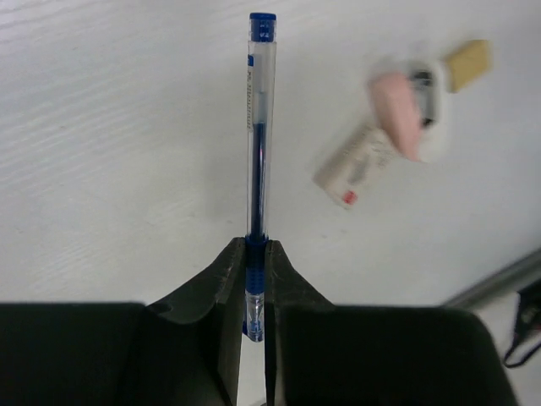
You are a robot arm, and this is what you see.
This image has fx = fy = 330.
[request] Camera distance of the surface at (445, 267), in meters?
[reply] roughly 0.313 m
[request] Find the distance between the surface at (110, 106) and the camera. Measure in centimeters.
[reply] roughly 16.5 cm
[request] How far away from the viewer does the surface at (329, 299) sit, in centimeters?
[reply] roughly 27.8 cm
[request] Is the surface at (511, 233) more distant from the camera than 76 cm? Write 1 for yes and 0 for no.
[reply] 0
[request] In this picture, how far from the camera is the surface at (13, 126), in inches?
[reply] roughly 6.1 in
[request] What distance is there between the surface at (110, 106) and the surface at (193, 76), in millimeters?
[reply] roughly 44 mm
